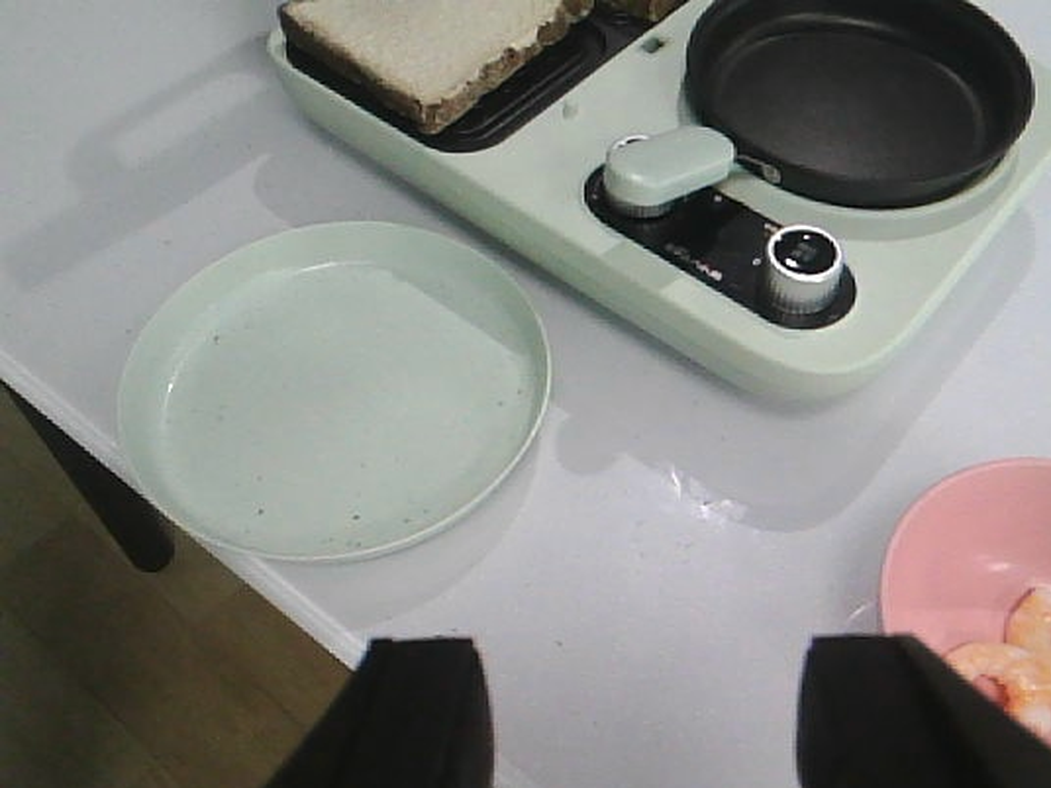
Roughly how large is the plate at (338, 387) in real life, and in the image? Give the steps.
True size: about 18.5 cm
Edges: (120, 391), (548, 391)
Size in pixels = 548 - 120 = 428 px
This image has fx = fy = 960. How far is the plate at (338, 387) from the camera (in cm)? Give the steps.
Depth = focal length * true size / size in pixels = 960 * 18.5 / 428 = 41.5 cm
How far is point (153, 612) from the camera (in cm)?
121.1
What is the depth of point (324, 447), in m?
0.425
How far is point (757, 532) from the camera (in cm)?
41.7
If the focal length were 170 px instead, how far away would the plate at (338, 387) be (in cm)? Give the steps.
Depth = focal length * true size / size in pixels = 170 * 18.5 / 428 = 7.3 cm
